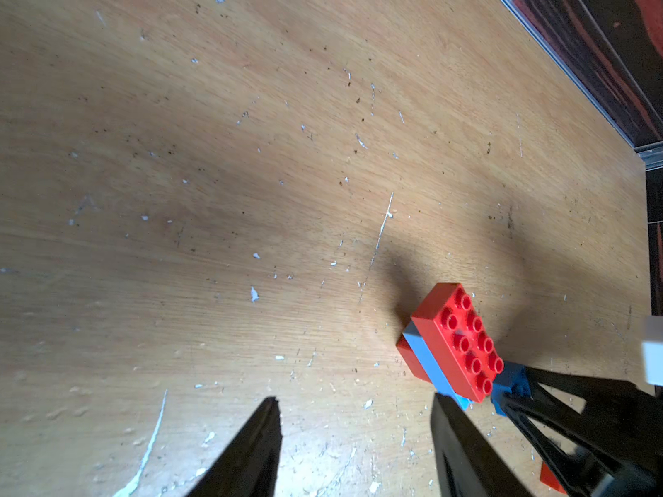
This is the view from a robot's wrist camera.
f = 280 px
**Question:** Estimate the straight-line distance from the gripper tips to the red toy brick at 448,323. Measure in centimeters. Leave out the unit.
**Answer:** 8.5

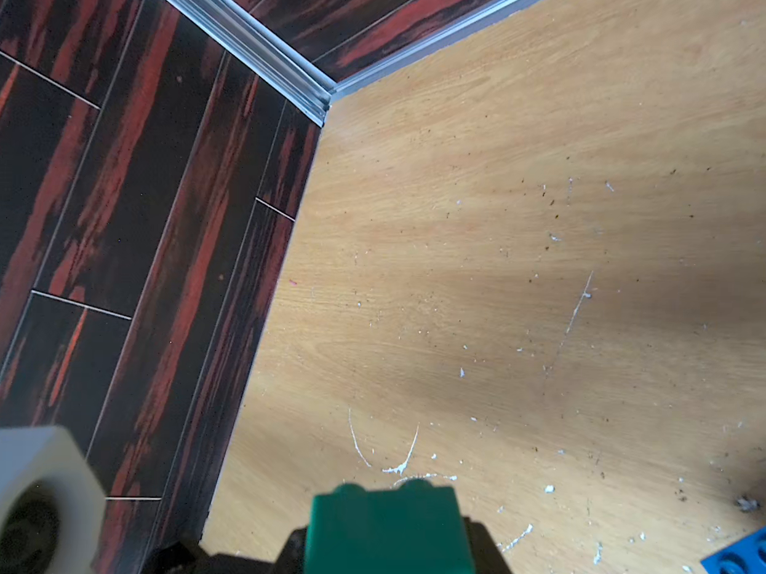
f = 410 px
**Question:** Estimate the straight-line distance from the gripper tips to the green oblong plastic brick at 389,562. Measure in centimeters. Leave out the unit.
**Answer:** 2.1

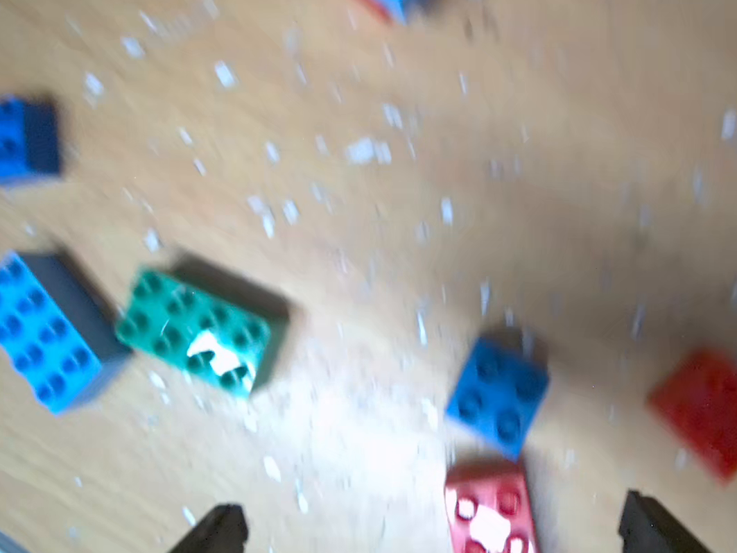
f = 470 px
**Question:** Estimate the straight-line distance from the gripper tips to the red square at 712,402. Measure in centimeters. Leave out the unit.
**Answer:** 12.6

